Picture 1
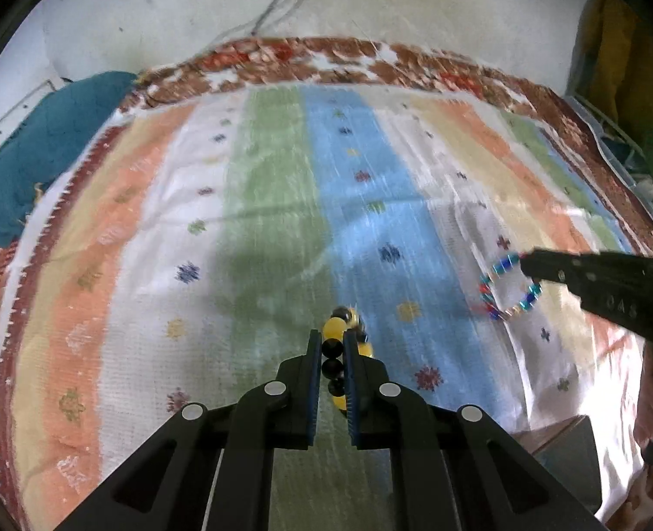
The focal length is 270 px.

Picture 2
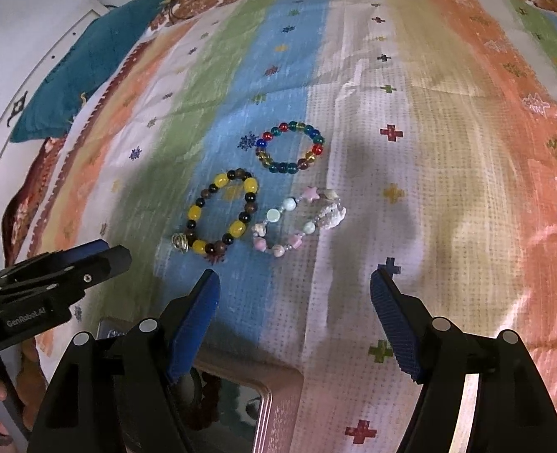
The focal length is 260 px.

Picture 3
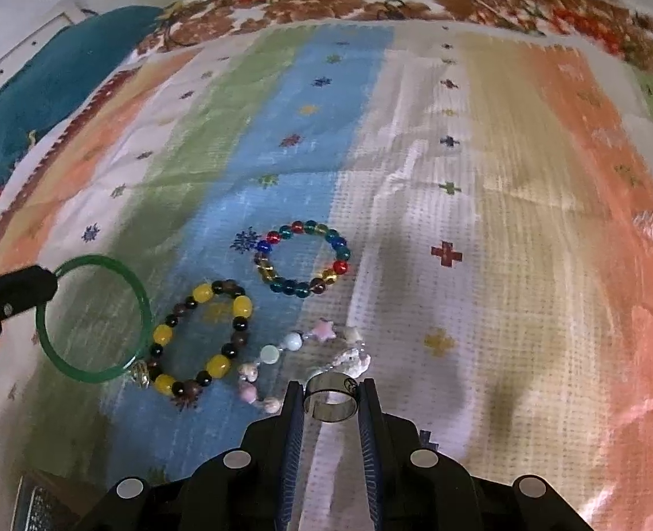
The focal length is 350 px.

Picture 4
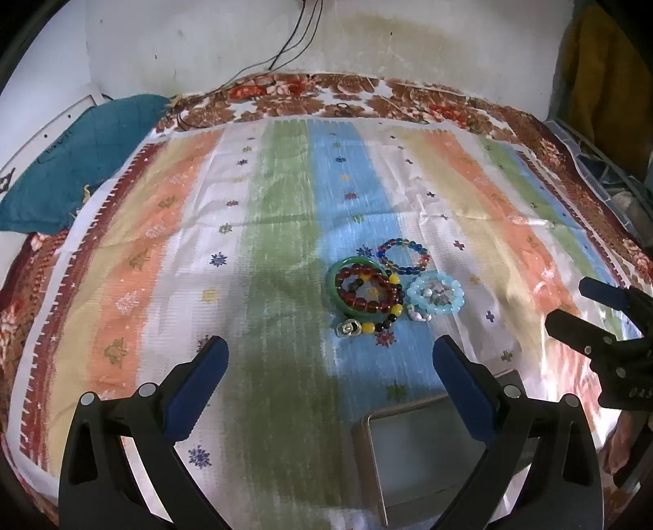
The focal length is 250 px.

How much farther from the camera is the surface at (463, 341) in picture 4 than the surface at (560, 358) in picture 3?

8.5 cm

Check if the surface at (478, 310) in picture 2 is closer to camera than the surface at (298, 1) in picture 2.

Yes

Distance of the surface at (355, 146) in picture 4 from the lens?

49.0 cm

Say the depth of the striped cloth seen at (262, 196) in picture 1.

28.1 cm

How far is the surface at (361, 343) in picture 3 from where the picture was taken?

18.8 cm

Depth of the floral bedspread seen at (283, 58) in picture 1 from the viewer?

58.6 cm

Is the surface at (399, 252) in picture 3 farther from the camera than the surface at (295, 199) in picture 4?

No

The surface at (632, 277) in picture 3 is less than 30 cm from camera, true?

Yes

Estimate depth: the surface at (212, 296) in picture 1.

20.8 cm

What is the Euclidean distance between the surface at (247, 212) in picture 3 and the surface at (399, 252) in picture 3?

12.3 cm

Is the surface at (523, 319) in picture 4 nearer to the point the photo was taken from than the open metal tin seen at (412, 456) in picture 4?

No

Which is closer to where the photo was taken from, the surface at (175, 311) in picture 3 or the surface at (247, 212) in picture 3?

The surface at (175, 311) in picture 3

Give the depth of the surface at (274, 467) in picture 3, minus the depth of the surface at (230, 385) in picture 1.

-9.2 cm

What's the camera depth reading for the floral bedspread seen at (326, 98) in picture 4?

66.4 cm

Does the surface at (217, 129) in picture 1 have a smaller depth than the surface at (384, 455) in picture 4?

No

